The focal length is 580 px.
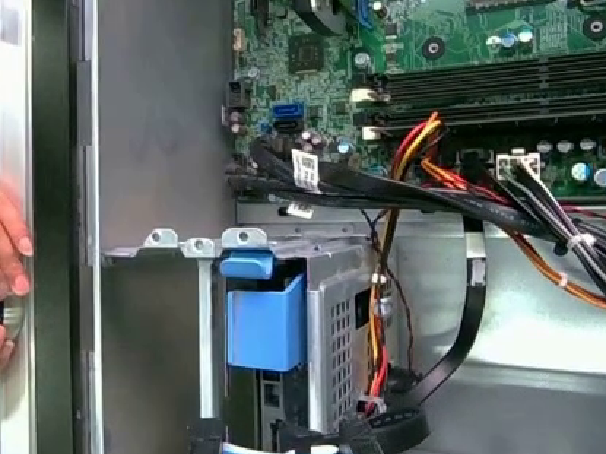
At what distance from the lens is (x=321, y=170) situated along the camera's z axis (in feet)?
0.843

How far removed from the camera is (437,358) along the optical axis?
33.3 centimetres

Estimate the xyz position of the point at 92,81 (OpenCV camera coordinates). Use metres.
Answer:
(-0.078, -0.054, 0.206)

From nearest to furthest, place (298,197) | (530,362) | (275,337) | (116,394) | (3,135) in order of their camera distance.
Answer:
1. (275,337)
2. (116,394)
3. (298,197)
4. (530,362)
5. (3,135)

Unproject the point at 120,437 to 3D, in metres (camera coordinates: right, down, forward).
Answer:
(-0.080, 0.092, 0.249)

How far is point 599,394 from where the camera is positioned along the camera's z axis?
30.7 cm

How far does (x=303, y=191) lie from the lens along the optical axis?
0.274 metres

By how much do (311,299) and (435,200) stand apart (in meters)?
0.081

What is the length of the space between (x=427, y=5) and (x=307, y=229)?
141mm

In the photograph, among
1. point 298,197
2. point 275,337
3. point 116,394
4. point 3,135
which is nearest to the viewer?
point 275,337

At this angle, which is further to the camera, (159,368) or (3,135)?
(3,135)

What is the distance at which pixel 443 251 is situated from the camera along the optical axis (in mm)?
329

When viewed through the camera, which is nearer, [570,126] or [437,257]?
[570,126]

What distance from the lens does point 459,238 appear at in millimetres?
325

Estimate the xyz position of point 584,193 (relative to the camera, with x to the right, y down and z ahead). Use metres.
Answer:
(0.133, -0.016, 0.288)

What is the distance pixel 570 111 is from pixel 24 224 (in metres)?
0.380

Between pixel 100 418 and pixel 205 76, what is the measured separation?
0.196 metres

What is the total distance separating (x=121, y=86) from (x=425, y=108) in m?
0.156

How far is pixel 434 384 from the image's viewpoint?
28.8 cm

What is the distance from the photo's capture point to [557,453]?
315 mm

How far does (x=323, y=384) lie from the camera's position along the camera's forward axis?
208 mm

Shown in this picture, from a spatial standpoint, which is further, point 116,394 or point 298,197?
point 298,197

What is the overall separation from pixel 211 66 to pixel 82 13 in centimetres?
12.9
